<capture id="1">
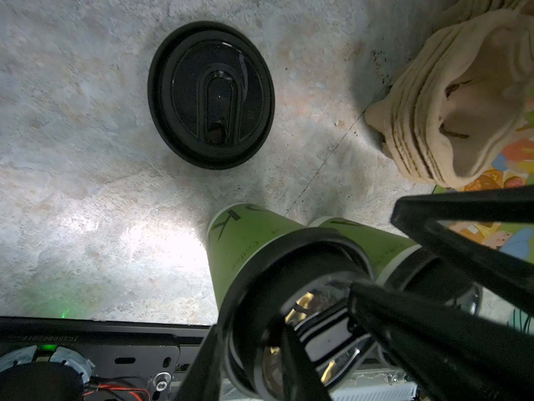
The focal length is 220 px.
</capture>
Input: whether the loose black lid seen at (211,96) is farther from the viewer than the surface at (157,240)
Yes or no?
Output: No
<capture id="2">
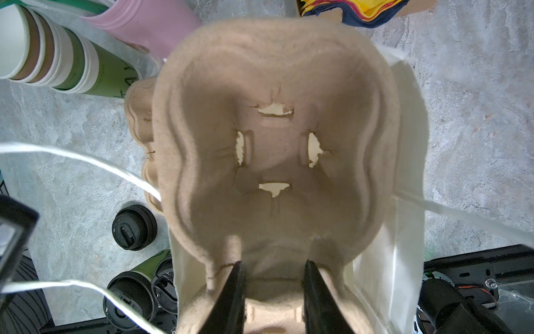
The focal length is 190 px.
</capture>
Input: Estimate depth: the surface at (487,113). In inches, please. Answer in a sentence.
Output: The range from the camera to the surface at (487,113) is 11.8 in.
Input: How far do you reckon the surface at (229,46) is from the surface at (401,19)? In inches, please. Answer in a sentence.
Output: The 3D distance between the surface at (229,46) and the surface at (401,19) comes to 14.3 in.
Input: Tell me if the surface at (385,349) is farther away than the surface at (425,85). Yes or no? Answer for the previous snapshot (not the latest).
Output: No
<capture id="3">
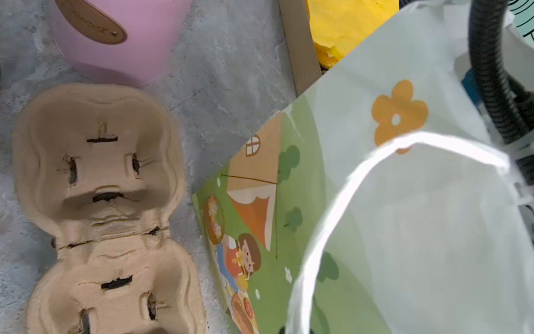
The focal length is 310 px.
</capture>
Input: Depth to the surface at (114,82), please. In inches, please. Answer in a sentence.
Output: The surface at (114,82) lies at roughly 12.3 in from the camera.
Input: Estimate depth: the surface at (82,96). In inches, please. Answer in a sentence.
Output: The surface at (82,96) appears at a camera distance of 9.4 in.
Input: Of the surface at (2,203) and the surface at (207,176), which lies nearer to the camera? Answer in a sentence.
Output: Out of the surface at (2,203) and the surface at (207,176), closest to the camera is the surface at (2,203).
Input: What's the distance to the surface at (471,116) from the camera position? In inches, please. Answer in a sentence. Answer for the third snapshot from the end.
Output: The estimated depth of the surface at (471,116) from the camera is 8.9 in.
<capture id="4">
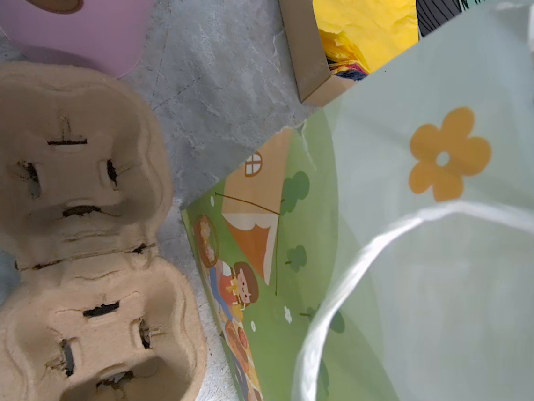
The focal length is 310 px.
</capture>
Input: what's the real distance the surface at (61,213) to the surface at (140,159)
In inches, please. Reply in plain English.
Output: Straight-line distance, the surface at (61,213) to the surface at (140,159): 2.6 in.
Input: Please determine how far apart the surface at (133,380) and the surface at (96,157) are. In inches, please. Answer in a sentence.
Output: The surface at (96,157) lies at a distance from the surface at (133,380) of about 6.0 in.
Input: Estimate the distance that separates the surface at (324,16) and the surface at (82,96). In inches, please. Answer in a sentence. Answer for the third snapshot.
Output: The direct distance between the surface at (324,16) and the surface at (82,96) works out to 13.5 in.
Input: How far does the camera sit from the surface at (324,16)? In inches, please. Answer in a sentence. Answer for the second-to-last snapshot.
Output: From the lens, the surface at (324,16) is about 17.6 in away.
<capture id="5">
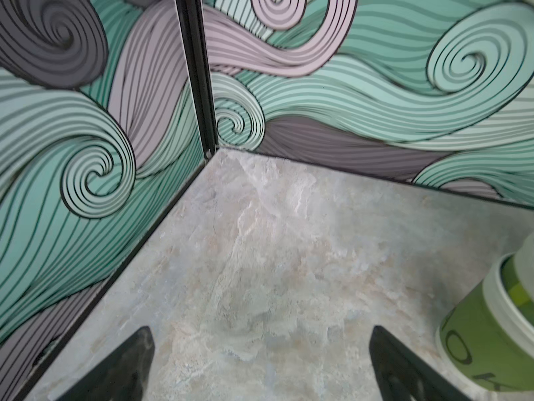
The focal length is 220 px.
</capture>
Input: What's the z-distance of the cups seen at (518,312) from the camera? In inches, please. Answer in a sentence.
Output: In this image, the depth of the cups seen at (518,312) is roughly 6.5 in.
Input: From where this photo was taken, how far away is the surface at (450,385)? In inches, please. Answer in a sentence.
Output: The camera depth at the surface at (450,385) is 2.5 in.
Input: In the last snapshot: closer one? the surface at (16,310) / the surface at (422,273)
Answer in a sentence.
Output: In the depth comparison of the surface at (16,310) and the surface at (422,273), the closer one is the surface at (16,310).
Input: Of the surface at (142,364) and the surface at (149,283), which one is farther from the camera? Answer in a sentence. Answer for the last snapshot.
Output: Of the pair the surface at (149,283) and the surface at (142,364), the one farther out is the surface at (149,283).
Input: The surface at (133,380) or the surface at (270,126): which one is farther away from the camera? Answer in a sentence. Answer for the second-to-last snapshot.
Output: Depth comparison of the surface at (133,380) and the surface at (270,126): the farther is the surface at (270,126).
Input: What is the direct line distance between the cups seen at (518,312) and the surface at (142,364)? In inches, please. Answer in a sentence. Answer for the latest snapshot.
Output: The Euclidean distance from the cups seen at (518,312) to the surface at (142,364) measures 9.7 in.
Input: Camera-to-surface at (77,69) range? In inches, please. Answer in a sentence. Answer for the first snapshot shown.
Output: The camera is separated from the surface at (77,69) by 5.2 in.
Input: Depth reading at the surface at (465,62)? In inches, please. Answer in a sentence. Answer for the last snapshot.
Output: Measured from the camera, the surface at (465,62) is 13.7 in away.
